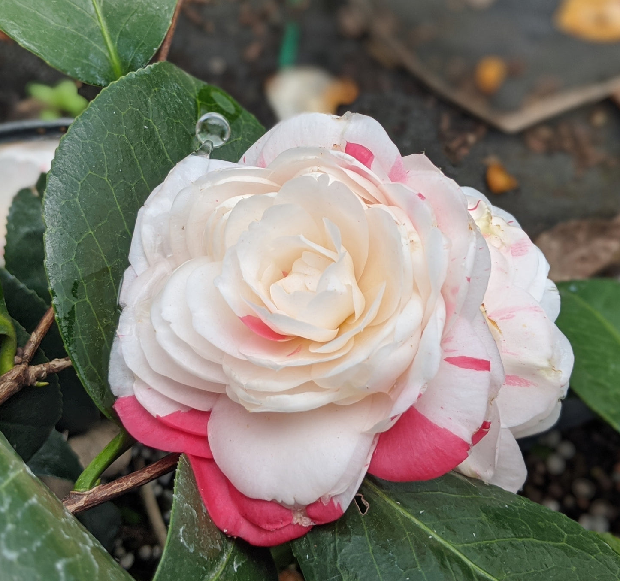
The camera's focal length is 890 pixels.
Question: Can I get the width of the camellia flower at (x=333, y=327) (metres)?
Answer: Just about 0.093 m.

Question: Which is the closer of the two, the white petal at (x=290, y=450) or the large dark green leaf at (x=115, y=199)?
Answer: Going with the white petal.

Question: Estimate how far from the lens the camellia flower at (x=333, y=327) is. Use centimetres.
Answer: Maybe 18.3 cm.

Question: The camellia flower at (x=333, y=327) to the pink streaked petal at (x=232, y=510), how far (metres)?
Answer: approx 0.049 m

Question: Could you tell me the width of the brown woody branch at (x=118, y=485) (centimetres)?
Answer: 0.4 cm

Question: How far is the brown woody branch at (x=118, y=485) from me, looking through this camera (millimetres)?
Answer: About 209 mm.

